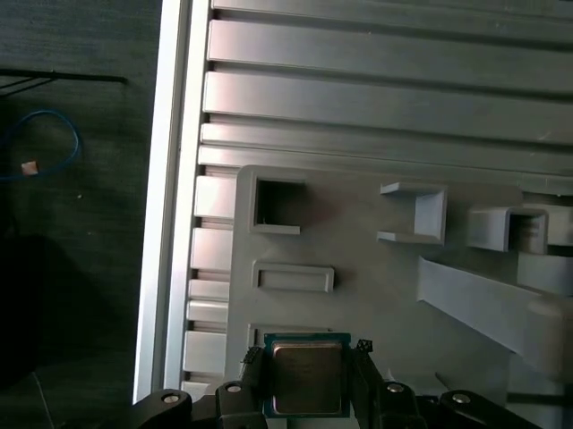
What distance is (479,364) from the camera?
0.271 metres

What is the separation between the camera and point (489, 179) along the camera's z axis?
0.274m

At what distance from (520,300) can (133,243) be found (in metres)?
1.113

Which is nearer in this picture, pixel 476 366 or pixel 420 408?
pixel 420 408

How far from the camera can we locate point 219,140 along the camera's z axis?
0.271 m

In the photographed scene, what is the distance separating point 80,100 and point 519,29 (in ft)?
3.942

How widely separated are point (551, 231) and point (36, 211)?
1296mm

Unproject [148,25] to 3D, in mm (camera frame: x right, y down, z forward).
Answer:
(-428, -607, 1098)

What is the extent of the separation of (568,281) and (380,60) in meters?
0.229

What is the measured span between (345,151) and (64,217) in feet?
3.663

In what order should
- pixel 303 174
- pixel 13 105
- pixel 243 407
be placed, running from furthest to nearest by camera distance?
1. pixel 13 105
2. pixel 303 174
3. pixel 243 407

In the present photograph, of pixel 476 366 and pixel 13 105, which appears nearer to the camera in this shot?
pixel 476 366

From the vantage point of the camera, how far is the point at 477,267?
0.882 feet

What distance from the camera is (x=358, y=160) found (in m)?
0.273

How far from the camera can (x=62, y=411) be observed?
3.660 feet

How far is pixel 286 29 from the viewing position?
0.269 metres

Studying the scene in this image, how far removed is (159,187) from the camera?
26.8 centimetres

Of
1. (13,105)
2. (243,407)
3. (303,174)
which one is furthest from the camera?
(13,105)

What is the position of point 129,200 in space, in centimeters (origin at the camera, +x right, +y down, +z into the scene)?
(-48.8, -5.9, 110.7)

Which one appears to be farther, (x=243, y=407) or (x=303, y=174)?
(x=303, y=174)

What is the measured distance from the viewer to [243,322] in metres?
0.265

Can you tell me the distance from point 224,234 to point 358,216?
0.336 ft

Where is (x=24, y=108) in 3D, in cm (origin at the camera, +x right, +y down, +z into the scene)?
(-82.4, -35.1, 110.9)
